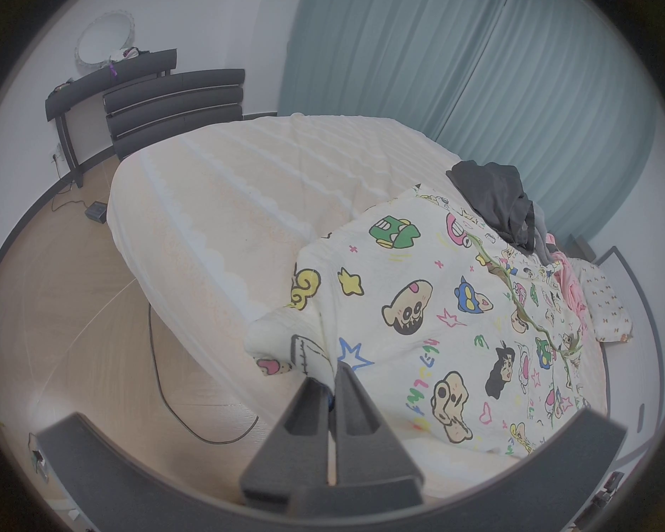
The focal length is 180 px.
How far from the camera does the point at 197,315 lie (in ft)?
0.401

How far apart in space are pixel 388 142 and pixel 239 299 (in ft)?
2.021

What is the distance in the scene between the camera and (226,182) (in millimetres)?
183

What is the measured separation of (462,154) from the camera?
1.120 m

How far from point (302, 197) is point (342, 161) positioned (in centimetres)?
15.7

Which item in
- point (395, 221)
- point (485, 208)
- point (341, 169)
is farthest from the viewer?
point (485, 208)

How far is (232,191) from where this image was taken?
0.580 feet

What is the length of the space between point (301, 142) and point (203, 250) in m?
0.295

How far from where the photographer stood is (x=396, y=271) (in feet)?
0.452

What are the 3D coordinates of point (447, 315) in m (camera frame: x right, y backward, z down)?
(0.095, -0.135, 0.040)

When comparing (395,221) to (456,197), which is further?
(456,197)

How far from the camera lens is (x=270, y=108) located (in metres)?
1.624

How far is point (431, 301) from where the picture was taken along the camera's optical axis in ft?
0.443

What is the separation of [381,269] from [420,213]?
88 mm

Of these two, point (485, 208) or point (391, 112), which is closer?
point (485, 208)

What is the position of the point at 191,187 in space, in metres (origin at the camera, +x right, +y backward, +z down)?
(-0.157, -0.165, -0.088)

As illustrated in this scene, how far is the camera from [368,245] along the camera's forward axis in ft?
0.484

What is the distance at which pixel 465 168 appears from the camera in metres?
0.419

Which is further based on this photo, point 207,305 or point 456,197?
point 456,197

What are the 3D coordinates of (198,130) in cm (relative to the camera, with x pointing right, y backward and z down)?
(-27.1, -26.7, -27.6)

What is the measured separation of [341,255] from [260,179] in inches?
5.91

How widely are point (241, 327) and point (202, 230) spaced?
9.3cm

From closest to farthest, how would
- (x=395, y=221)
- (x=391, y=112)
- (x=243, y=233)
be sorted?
(x=243, y=233), (x=395, y=221), (x=391, y=112)
